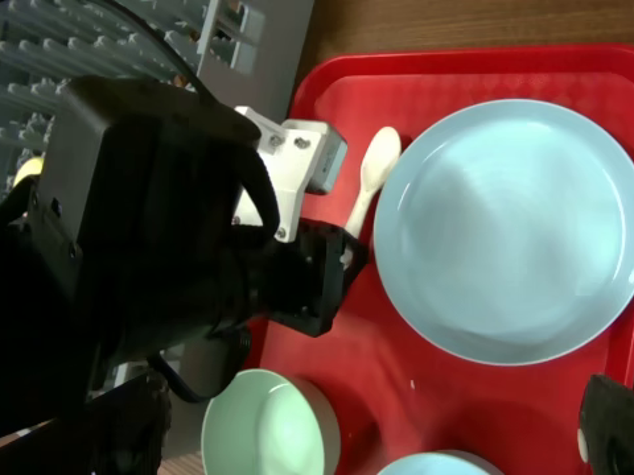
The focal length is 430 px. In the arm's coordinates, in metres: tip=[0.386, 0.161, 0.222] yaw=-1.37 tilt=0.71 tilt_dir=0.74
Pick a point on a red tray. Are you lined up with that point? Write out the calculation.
Red tray: at (419, 400)
Where the gripper would land if lowered vertically: (507, 336)
Offset right in the image ≈ -0.066 m
Offset up in the image ≈ -0.050 m
Image right, in the arm's axes = (cos(yaw), sin(yaw)) = (cos(-1.37), sin(-1.37)) = (0.199, -0.980)
Image up, in the arm's axes = (-sin(yaw), cos(yaw)) = (0.980, 0.199)
Move = offset right × image right + offset up × image up = -0.066 × (0.199, -0.980) + (-0.050) × (0.980, 0.199) = (-0.062, 0.055) m
Goal = tip + move = (0.386, 0.161) + (-0.062, 0.055) = (0.324, 0.216) m
Length of the move = √((-0.062)² + 0.055²) = 0.083 m
Lined up (within 0.02 m)? 0.083 ≥ 0.02, so no
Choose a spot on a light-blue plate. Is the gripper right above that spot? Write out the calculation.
Light-blue plate: at (513, 232)
Where the gripper would land if lowered vertically: (507, 336)
Offset right in the image ≈ 0.007 m
Offset up in the image ≈ 0.072 m
Image right, in the arm's axes = (cos(yaw), sin(yaw)) = (cos(-1.37), sin(-1.37)) = (0.199, -0.980)
Image up, in the arm's axes = (-sin(yaw), cos(yaw)) = (0.980, 0.199)
Move = offset right × image right + offset up × image up = 0.007 × (0.199, -0.980) + 0.072 × (0.980, 0.199) = (0.072, 0.007) m
Goal = tip + move = (0.386, 0.161) + (0.072, 0.007) = (0.458, 0.168) m
Length of the move = √(0.072² + 0.007²) = 0.072 m
Lined up (within 0.02 m)? 0.072 ≥ 0.02, so no
